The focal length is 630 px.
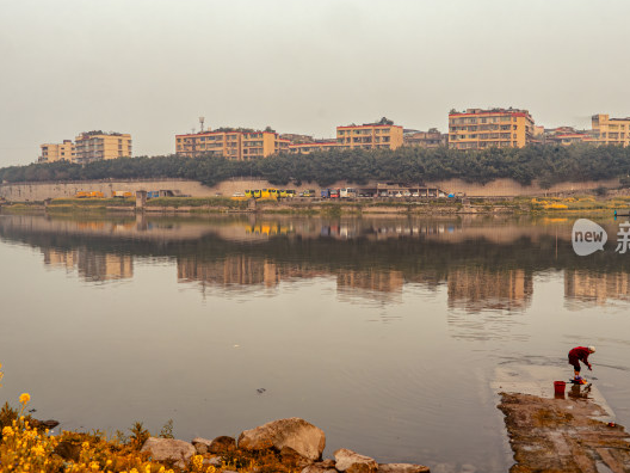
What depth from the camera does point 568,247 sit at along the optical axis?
53.7 m

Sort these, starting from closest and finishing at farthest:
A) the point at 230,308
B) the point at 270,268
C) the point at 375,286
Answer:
the point at 230,308 < the point at 375,286 < the point at 270,268

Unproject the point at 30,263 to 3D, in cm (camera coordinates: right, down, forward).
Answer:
(-2188, 208, 5045)

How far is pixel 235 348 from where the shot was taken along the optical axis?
884 inches

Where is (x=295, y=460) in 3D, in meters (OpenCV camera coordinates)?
(-0.38, 4.41, 12.50)

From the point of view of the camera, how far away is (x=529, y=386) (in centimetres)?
1714

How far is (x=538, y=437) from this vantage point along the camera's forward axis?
13325mm

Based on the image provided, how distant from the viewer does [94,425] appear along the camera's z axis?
15.6m

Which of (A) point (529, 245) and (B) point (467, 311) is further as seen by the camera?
(A) point (529, 245)

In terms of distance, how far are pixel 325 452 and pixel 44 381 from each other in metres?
9.90

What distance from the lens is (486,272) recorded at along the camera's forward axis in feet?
129

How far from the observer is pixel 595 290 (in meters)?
32.4

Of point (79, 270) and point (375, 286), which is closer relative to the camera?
point (375, 286)

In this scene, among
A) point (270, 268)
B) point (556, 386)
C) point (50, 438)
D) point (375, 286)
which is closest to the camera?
point (50, 438)

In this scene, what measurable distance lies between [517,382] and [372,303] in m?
13.0

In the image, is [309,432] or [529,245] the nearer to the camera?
[309,432]

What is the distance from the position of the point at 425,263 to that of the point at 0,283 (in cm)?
2746

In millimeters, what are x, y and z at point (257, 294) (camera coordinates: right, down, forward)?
(-3020, 3058, 33608)

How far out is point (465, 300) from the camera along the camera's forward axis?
30292 millimetres

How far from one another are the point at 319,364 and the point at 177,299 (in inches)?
563

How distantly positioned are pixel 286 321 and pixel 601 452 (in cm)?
1583

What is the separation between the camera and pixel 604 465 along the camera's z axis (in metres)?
11.9

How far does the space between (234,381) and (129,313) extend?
12.1 m
